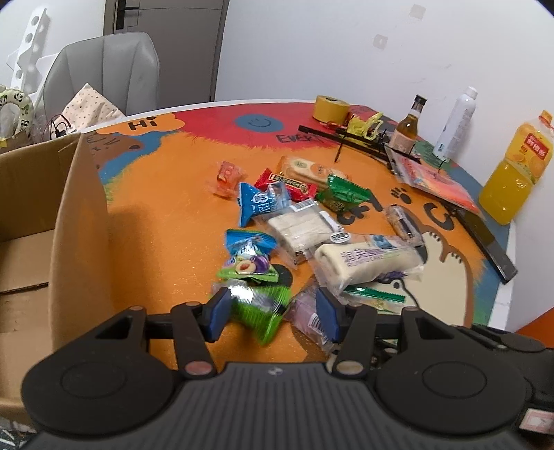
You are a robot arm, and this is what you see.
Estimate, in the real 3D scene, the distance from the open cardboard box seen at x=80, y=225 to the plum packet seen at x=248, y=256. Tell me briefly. approx 131 millimetres
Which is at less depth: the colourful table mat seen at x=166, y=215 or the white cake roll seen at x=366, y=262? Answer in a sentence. The white cake roll is nearer the lens.
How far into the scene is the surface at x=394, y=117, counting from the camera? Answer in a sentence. I'd estimate 792 millimetres.
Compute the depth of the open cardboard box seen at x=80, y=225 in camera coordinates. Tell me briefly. Roughly 132 millimetres.
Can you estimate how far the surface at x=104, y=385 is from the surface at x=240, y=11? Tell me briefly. Somewhere around 1955 millimetres.
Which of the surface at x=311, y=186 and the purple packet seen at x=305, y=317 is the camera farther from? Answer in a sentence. The surface at x=311, y=186 is the more distant one.
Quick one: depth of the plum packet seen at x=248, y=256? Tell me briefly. About 208 millimetres.
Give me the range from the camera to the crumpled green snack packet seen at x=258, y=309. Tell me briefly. Somewhere near 174 millimetres.
